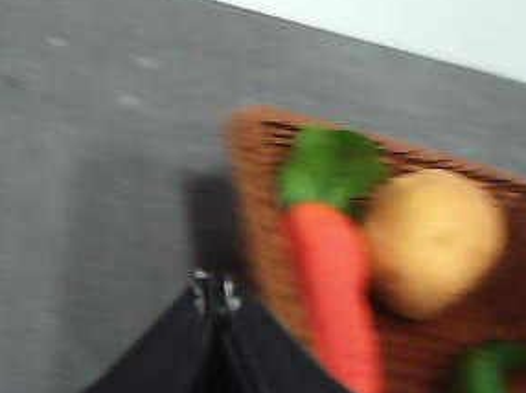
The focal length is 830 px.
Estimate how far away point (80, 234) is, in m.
0.38
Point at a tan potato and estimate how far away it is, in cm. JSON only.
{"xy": [433, 224], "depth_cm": 36.9}
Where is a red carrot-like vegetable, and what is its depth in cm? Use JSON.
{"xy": [335, 166], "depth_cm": 39.5}
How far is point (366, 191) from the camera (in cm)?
39.8
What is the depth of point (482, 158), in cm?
65.2
